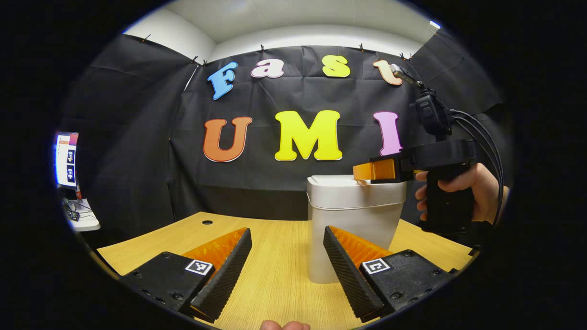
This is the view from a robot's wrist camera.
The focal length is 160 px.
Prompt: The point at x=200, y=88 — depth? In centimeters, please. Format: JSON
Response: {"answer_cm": 85.1}

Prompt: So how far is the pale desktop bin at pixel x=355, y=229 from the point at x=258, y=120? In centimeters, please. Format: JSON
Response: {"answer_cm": 82.7}

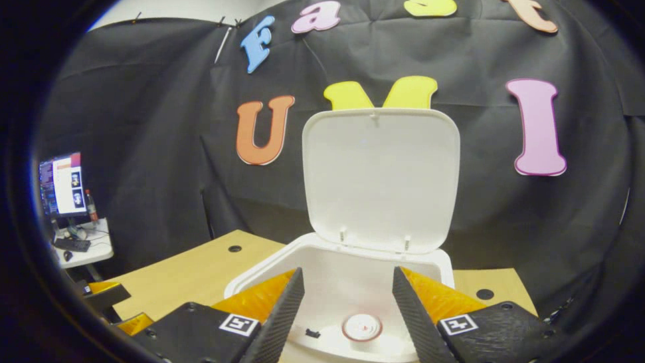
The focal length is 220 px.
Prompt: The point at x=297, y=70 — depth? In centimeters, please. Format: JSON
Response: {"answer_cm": 69.4}

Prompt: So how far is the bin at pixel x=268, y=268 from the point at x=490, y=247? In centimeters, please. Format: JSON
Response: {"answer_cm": 58.4}

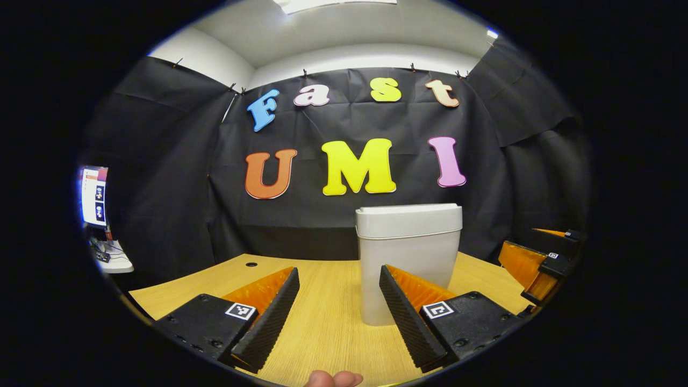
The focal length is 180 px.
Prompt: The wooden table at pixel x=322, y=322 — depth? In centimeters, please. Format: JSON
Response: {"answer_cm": 29.3}

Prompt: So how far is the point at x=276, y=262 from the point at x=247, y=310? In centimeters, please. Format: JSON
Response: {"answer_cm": 77.0}

